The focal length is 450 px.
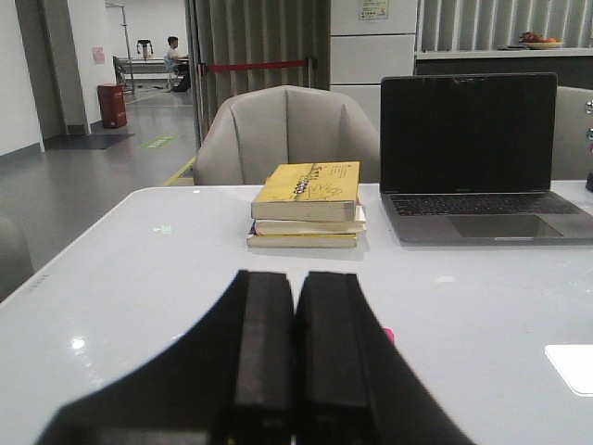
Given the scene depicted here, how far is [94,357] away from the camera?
42.2cm

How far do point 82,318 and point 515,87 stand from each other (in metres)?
0.75

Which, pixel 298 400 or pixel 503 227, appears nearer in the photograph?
pixel 298 400

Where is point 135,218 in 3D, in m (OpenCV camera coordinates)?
(-0.269, 0.027, 0.759)

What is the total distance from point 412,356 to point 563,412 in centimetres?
11.9

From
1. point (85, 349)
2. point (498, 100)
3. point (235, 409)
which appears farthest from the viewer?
point (498, 100)

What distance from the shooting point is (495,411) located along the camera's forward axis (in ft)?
1.14

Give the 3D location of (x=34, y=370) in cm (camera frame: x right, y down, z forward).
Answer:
(-23.3, 15.0, 40.7)

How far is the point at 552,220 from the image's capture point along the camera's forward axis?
681mm

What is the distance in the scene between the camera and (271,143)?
3.864 feet

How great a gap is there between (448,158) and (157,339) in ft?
1.92

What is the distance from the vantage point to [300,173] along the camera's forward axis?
762 millimetres

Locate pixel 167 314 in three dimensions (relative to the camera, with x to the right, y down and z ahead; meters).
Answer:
(-0.138, 0.120, 0.486)

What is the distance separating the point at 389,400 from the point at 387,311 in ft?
1.38

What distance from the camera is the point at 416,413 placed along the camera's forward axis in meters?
0.07

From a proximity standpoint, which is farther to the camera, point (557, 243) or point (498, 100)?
point (498, 100)

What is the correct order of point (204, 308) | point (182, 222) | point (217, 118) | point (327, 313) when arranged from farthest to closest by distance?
point (217, 118), point (182, 222), point (204, 308), point (327, 313)

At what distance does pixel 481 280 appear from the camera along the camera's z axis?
536 mm

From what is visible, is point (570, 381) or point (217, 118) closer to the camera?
point (570, 381)

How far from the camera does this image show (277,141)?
1.18 m

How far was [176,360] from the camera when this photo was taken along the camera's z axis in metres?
0.08

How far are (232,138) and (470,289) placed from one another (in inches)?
30.19

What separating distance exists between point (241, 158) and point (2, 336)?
76.0 centimetres
